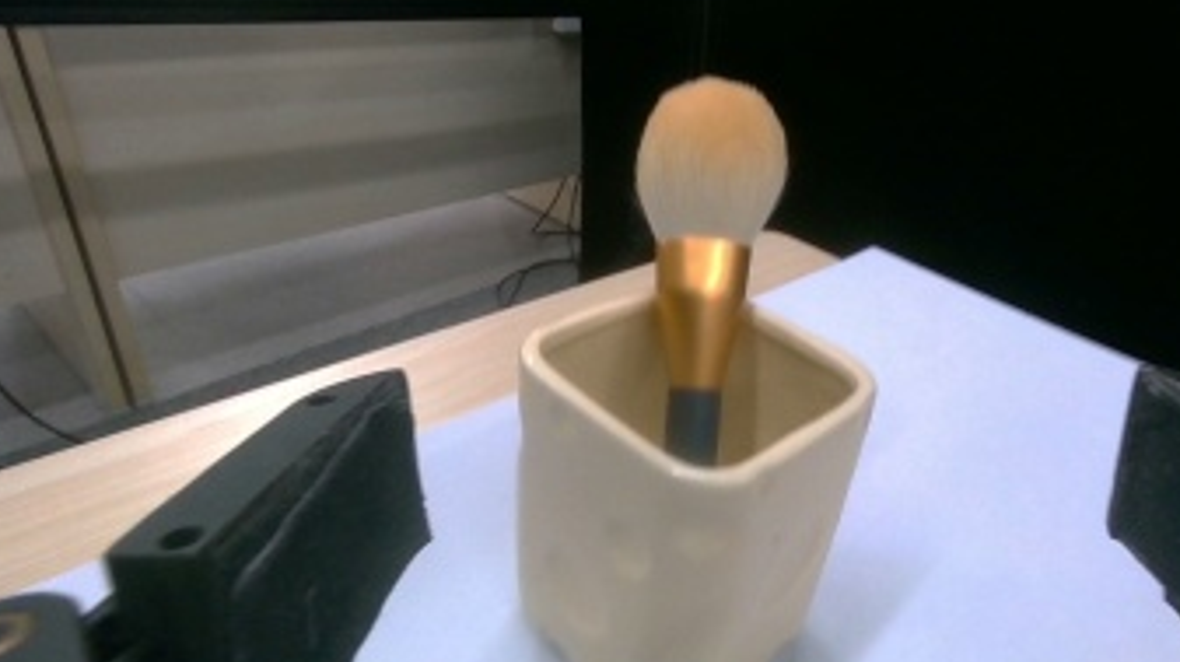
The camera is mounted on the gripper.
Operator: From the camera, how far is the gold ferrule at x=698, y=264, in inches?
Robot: 9.0in
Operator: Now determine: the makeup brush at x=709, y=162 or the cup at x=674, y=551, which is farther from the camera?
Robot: The makeup brush
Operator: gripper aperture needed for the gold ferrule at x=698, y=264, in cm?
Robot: 2.3cm
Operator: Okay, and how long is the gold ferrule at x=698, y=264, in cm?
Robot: 4.4cm
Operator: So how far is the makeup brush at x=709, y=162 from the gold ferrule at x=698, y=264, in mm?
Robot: 30mm
